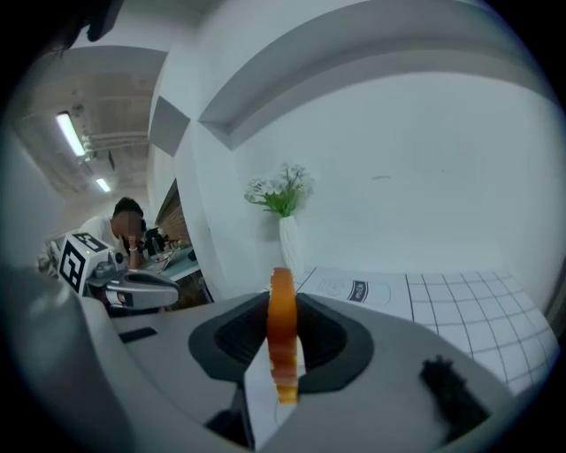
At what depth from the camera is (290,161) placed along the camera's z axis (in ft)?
1.417

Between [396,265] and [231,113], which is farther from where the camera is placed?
[231,113]

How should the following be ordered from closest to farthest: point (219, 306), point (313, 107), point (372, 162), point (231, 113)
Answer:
point (219, 306)
point (372, 162)
point (313, 107)
point (231, 113)

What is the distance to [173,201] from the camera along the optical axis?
149.1cm

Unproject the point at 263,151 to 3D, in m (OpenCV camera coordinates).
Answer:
(-0.088, -0.293, 0.483)

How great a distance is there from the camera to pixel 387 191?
0.964ft

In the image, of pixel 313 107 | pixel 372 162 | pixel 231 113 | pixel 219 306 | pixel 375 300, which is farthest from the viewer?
pixel 231 113

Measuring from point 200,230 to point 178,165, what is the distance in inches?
16.68

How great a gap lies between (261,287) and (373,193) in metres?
0.679

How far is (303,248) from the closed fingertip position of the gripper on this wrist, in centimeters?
39.6

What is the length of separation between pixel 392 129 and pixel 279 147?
35.3cm

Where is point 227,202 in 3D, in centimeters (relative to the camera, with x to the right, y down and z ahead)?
(-25.9, -10.7, 56.8)

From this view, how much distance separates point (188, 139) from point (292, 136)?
467mm

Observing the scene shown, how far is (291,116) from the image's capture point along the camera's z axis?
0.377m

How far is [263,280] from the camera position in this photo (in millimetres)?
704

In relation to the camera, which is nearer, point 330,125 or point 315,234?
point 330,125

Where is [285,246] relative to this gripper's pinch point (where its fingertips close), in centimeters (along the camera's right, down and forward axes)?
(0.7, 1.3, 32.0)

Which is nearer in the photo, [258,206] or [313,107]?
[313,107]

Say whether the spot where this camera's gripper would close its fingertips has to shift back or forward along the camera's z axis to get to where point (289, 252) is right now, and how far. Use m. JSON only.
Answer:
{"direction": "forward", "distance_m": 0.317}

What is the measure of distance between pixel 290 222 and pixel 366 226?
0.227 meters

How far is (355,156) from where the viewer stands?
316 millimetres

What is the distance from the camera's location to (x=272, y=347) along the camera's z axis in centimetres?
8.2

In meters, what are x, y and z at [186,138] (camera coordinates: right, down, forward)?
(-0.467, -0.412, 0.476)

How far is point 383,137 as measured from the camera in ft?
0.852

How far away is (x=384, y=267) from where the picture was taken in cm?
34.1

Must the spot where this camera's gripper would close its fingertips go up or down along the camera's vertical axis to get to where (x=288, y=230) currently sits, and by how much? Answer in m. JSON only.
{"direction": "up", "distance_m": 0.039}

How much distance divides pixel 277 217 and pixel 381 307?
1.464 feet
